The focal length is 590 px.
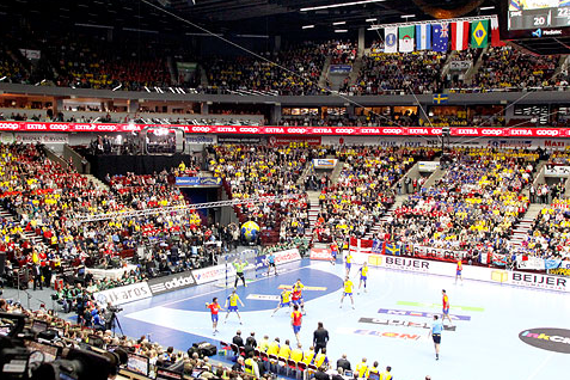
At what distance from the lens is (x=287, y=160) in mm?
50624

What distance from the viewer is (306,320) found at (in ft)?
76.3

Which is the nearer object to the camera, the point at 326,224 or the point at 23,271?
the point at 23,271

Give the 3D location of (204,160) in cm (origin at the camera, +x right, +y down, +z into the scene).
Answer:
(-655, -238, 4837)

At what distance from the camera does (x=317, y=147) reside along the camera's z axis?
53.4 metres

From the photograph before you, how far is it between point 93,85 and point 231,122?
12738 millimetres

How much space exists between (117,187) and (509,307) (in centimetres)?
2520

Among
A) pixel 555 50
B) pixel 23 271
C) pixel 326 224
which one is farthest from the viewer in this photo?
pixel 326 224

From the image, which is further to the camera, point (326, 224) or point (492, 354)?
point (326, 224)

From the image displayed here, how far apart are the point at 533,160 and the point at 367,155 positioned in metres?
13.0

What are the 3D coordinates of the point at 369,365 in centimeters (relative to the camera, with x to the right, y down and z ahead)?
(266, 548, 1831)

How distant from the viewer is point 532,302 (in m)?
26.3

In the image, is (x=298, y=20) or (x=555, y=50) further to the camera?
(x=298, y=20)

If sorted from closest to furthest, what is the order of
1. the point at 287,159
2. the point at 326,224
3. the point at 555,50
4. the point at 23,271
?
the point at 555,50 → the point at 23,271 → the point at 326,224 → the point at 287,159

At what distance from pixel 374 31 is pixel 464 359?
4423 cm

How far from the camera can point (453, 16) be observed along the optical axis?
45.5 m

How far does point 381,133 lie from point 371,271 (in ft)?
60.3

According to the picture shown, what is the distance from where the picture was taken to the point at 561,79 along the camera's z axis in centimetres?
4367

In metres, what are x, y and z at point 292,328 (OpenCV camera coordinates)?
(0.27, 5.18, 21.96)

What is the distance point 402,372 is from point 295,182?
31.5 m

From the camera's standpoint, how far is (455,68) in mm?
50636

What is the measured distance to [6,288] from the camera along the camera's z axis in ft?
79.9

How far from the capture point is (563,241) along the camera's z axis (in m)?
32.0
